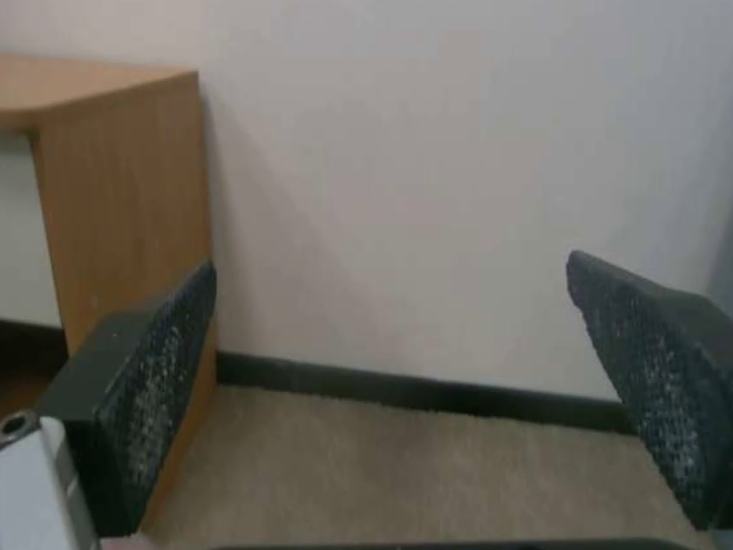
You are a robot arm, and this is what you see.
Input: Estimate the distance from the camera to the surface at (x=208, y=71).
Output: 65.7 cm
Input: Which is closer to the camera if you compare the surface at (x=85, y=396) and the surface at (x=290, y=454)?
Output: the surface at (x=85, y=396)
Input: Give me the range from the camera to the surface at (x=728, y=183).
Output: 66.6 cm
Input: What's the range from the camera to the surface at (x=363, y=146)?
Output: 68.2 cm
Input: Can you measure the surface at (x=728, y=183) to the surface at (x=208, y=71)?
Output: 82.7 cm
